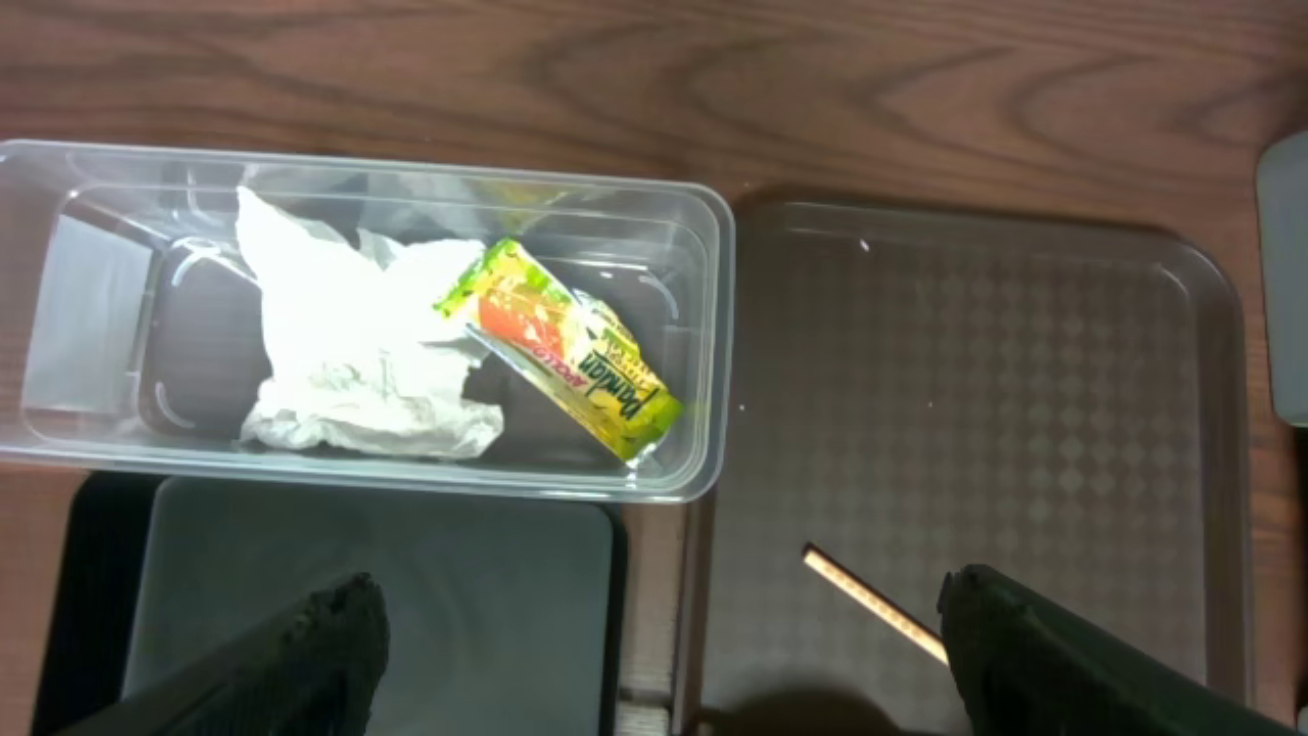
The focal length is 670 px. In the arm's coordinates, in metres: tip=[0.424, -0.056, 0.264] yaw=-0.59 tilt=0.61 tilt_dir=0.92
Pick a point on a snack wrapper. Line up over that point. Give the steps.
Snack wrapper: at (546, 326)
Going straight down, the gripper lands at: (634, 508)
Offset right in the image ~ -0.049 m
Offset up in the image ~ 0.096 m
Image right, in the arm's axes = (cos(yaw), sin(yaw)) = (cos(-0.59), sin(-0.59)) = (0.831, -0.556)
Image up, in the arm's axes = (-sin(yaw), cos(yaw)) = (0.556, 0.831)
Move = offset right * image right + offset up * image up = -0.049 * (0.831, -0.556) + 0.096 * (0.556, 0.831) = (0.013, 0.107) m
Target = tip + move = (0.424, -0.056) + (0.013, 0.107) = (0.437, 0.051) m
Distance to move = sqrt(0.013**2 + 0.107**2) = 0.108 m
Lined up to begin with (within 0.02 m)? 0.108 >= 0.02, so no
